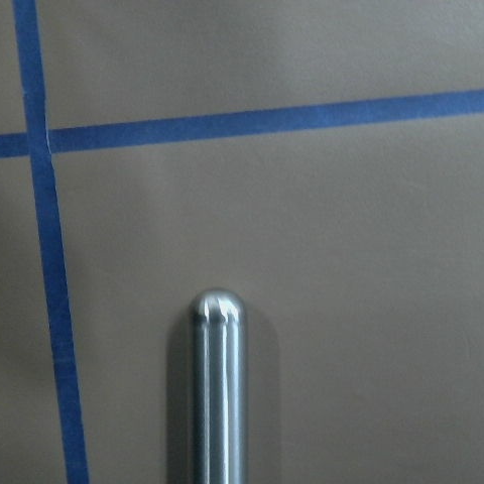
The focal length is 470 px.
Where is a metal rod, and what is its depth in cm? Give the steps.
Position in the image: (219, 365)
Edges: (193, 386), (247, 386)
Apparent size = 247 − 193 = 54 px
Real size ≈ 2.1 cm
Depth = focal length × real size / apparent size = 470 × 2.1 / 54 = 18.3 cm
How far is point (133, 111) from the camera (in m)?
0.196
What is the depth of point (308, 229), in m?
0.198
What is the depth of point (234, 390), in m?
0.184
